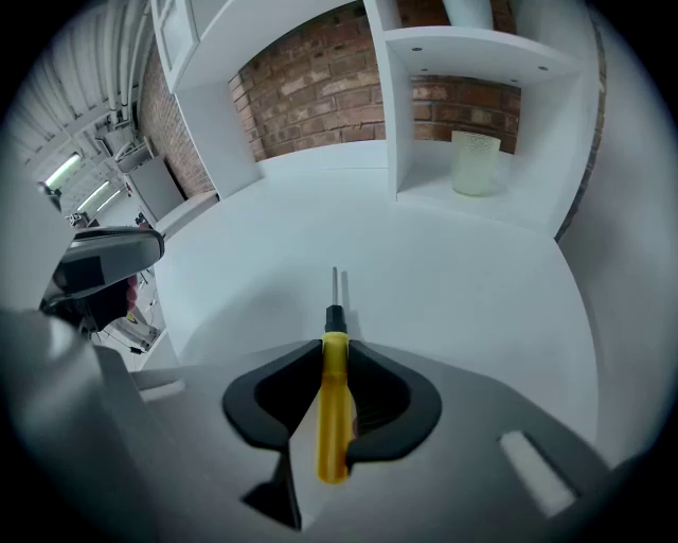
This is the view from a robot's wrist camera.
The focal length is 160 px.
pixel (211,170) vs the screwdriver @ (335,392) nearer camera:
screwdriver @ (335,392)
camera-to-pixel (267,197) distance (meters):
0.419
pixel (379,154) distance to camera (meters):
0.402
